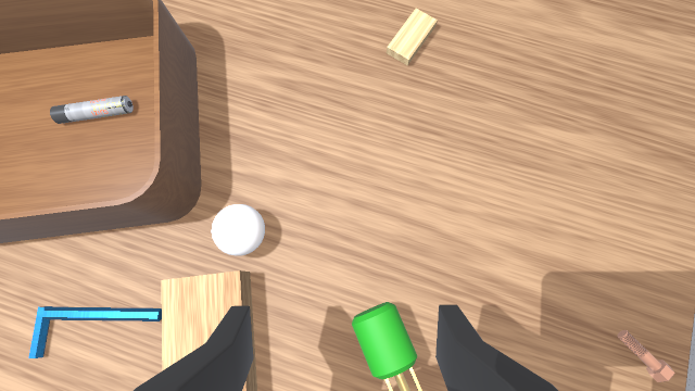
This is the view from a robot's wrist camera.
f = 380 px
(1) Could you tell me how far apart the tray @ (99, 149) and the hex key @ (84, 315) really are?
Solution: 0.096 m
(2) Could you tell me how far apart the charger @ (386, 344) and point (16, 339) really are?
Solution: 0.202 m
(3) Could you tell me how far apart the battery @ (91, 110) and the block @ (201, 313) really are?
Solution: 0.139 m
